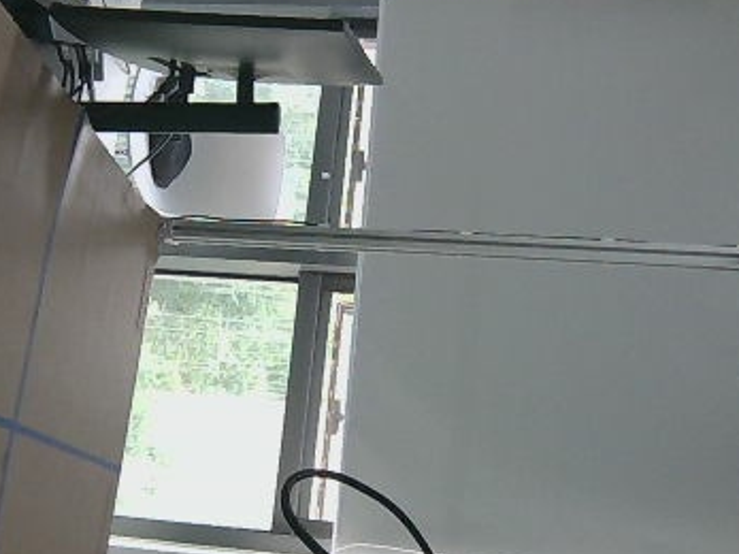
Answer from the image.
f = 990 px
Along the viewing direction, how far away is the spot at pixel (654,37)?
[A] 2.73 meters
[B] 4.68 meters
A
Is the spot at pixel (179,45) or the spot at pixel (292,384) the nearer one?
[A] the spot at pixel (292,384)
[B] the spot at pixel (179,45)
B
Is the spot at pixel (33,126) in front of the spot at pixel (661,540), as seen from the camera?
[A] No
[B] Yes
B
Looking at this photo, what's the depth of the spot at pixel (495,397)?
[A] 5.22 meters
[B] 2.46 meters
B
So how far away from us is the spot at pixel (522,337) in this picture?
[A] 1.73 meters
[B] 3.57 meters
[C] 2.49 meters
C
